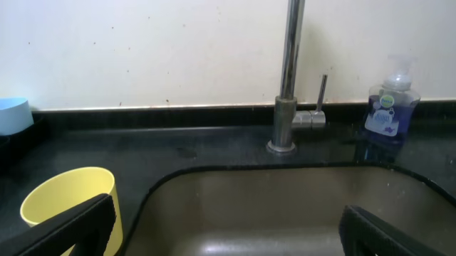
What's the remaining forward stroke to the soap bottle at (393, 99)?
0.314 m
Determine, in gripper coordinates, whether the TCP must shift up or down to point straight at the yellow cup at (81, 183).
down
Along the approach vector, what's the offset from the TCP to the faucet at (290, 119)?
0.280 m
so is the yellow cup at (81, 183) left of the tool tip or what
yes
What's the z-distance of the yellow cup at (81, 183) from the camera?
0.254 m
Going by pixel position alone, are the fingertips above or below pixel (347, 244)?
above
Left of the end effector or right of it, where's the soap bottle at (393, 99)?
right
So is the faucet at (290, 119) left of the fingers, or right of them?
right
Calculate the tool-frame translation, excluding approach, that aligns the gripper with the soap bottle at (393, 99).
right 0.282 m; down 0.066 m
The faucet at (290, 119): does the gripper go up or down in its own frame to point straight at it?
down
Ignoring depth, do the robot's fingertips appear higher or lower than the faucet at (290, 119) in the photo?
lower
